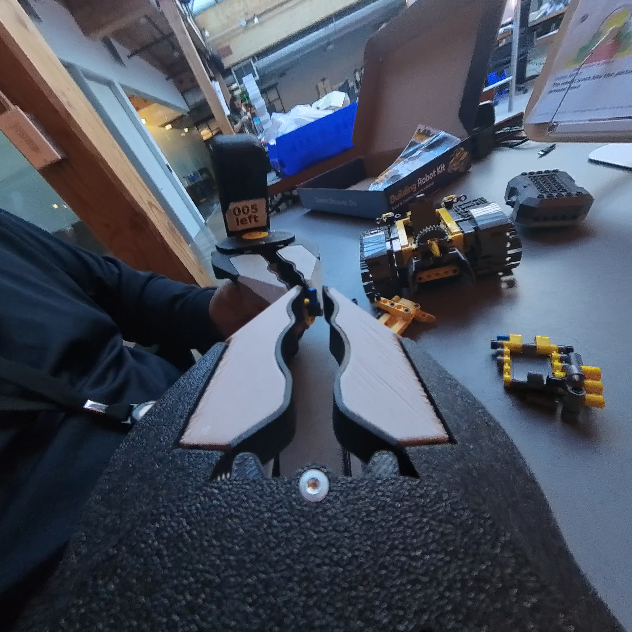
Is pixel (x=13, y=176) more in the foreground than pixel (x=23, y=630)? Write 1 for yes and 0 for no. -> 0
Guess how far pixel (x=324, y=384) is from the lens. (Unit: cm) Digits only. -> 25.1
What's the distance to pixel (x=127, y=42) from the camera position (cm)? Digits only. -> 443.0
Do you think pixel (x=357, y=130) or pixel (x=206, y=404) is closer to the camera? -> pixel (x=206, y=404)
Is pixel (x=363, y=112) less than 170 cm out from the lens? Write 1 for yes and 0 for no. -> 1
